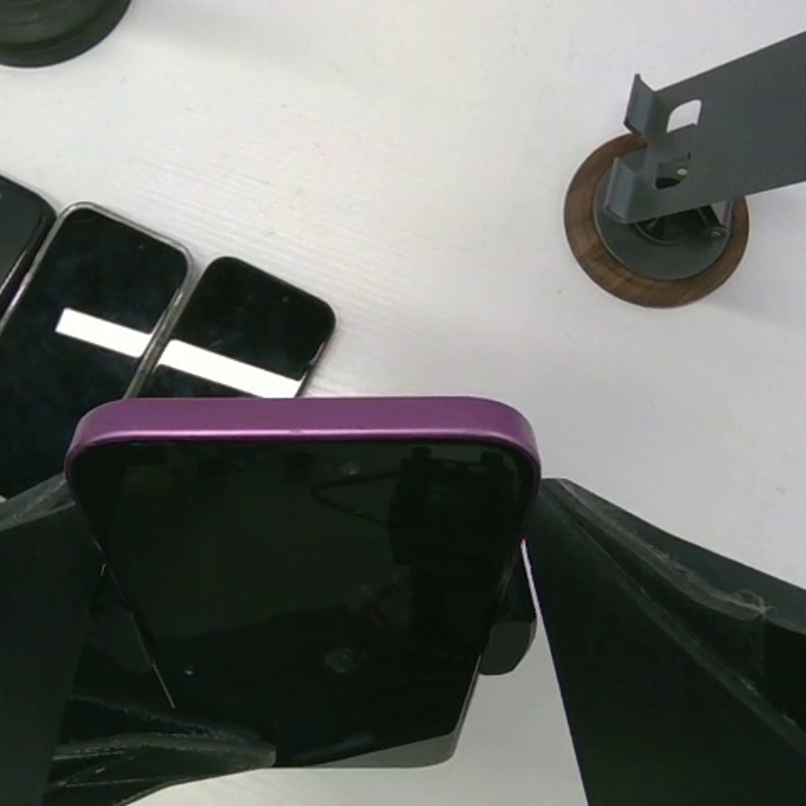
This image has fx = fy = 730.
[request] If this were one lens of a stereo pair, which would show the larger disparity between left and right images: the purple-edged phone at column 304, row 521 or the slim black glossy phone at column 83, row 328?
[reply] the purple-edged phone
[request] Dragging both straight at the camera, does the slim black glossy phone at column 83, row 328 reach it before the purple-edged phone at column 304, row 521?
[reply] no
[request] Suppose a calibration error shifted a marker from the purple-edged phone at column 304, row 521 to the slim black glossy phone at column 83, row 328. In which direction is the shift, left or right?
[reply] left
